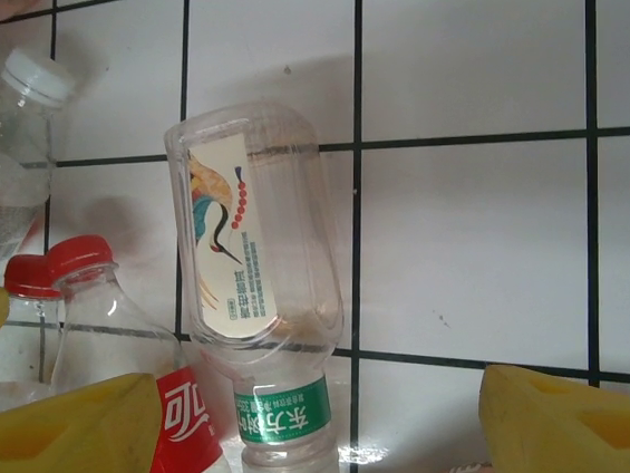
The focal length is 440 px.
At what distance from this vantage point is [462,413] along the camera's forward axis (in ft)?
0.645

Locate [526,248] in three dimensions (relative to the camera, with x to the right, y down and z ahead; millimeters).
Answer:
(91, 5, 190)

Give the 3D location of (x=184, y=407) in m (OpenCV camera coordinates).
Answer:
(-0.060, 0.079, 0.202)

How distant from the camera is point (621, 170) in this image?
180 mm

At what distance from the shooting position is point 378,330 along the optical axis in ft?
0.685

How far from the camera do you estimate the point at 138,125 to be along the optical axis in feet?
0.832

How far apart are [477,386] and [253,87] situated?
0.182 metres

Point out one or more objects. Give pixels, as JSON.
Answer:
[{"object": "clear bottle", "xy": [258, 248]}]

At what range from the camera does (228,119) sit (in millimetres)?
170

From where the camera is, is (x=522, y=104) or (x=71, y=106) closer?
(x=522, y=104)

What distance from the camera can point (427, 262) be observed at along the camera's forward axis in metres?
0.203

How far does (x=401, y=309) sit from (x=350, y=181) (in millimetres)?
65

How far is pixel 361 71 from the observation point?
0.214m

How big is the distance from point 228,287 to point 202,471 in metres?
0.091

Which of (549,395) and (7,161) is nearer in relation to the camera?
(549,395)

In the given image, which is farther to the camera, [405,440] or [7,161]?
[7,161]

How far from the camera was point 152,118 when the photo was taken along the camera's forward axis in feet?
0.823

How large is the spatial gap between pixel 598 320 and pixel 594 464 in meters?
0.147
